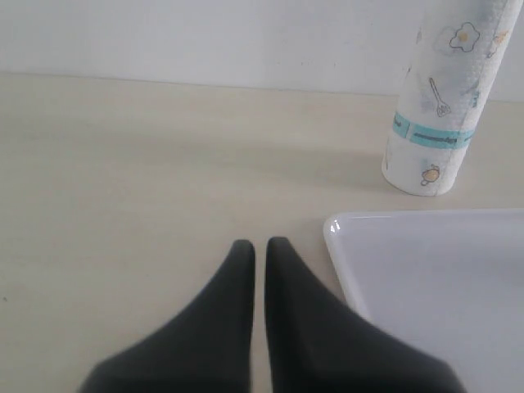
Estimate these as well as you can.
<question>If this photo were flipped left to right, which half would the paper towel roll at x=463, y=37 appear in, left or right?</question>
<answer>Left</answer>
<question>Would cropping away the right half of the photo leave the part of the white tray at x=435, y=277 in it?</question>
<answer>No</answer>
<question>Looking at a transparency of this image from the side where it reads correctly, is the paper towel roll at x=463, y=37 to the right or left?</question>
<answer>Right</answer>
